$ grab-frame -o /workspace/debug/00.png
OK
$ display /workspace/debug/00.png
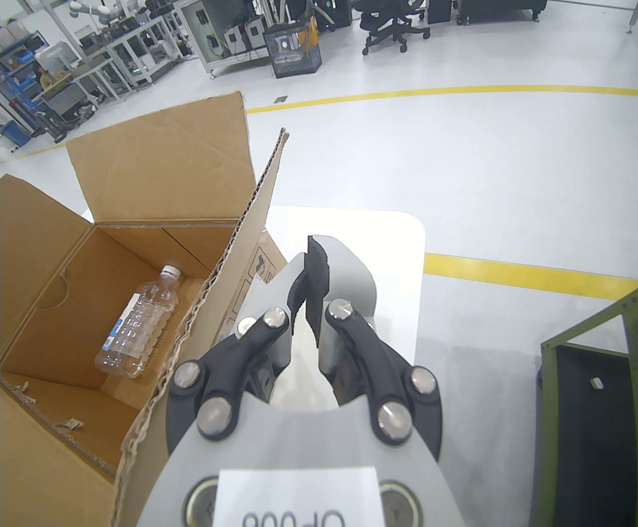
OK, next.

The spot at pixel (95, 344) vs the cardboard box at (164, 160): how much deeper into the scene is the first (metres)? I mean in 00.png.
About 0.11 m.

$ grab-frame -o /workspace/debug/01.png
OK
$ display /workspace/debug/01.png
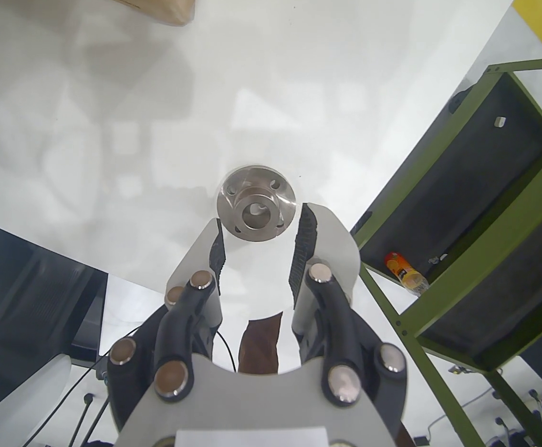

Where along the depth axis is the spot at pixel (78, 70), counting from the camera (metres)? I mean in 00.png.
About 3.37 m.

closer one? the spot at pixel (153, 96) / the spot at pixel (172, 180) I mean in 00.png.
The spot at pixel (172, 180).

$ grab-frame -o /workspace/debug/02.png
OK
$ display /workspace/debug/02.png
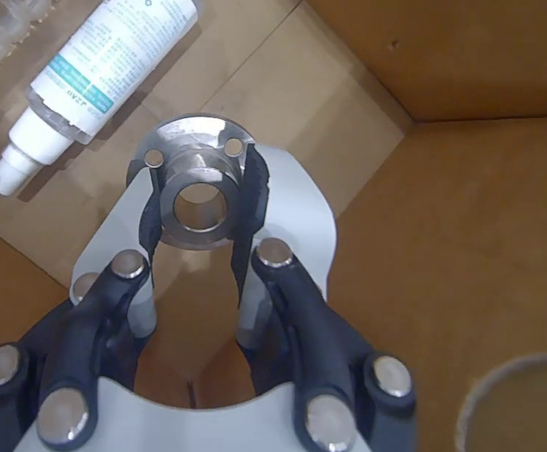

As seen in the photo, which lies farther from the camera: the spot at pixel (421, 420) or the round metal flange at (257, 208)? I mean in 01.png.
The spot at pixel (421, 420).

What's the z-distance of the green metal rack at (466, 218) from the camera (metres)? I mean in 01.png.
About 0.76 m.

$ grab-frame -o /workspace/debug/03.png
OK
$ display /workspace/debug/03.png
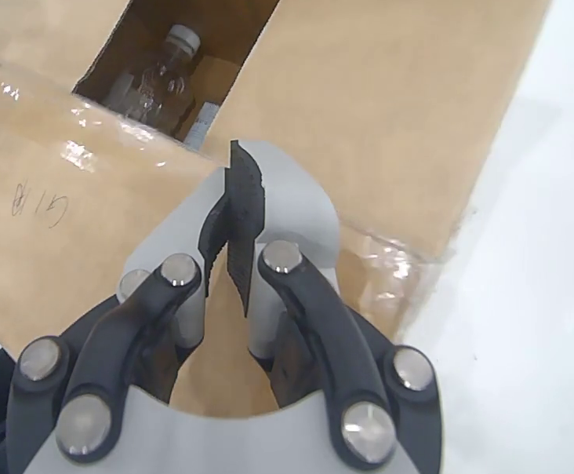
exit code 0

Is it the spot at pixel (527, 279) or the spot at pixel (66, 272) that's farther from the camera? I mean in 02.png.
The spot at pixel (66, 272).

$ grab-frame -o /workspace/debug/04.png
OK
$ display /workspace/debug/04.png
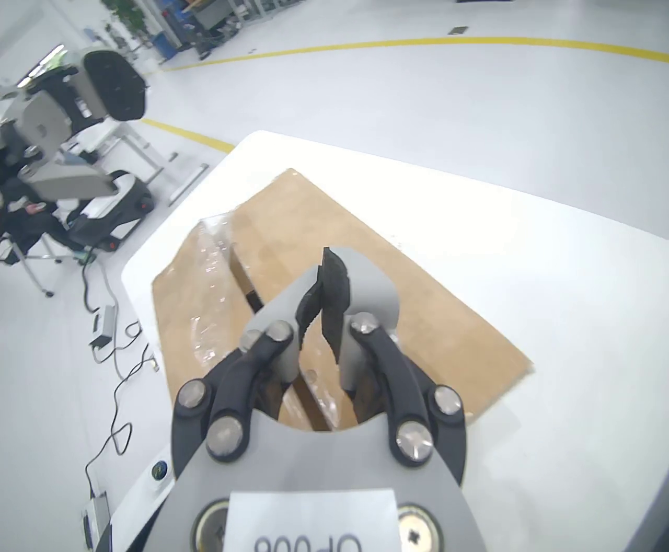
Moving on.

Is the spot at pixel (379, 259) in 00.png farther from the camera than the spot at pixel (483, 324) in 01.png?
No.

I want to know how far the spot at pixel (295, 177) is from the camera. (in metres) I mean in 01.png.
About 0.16 m.

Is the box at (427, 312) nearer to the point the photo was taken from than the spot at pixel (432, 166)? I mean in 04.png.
Yes.

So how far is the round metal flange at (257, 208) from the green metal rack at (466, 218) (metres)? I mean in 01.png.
About 0.90 m.

